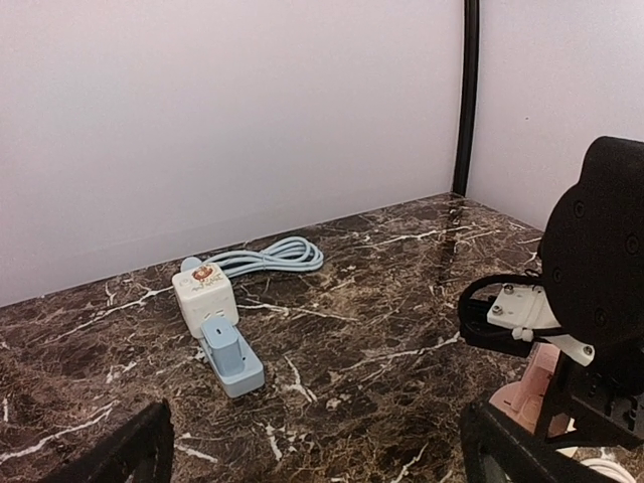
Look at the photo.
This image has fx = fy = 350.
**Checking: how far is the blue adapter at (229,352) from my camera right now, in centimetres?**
29.5

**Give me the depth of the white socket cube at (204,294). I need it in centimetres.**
33.4

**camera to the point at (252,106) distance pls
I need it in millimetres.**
557

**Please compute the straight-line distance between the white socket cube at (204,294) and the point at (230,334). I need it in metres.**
0.056

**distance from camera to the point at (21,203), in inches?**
16.2

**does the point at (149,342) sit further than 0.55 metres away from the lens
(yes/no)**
No.

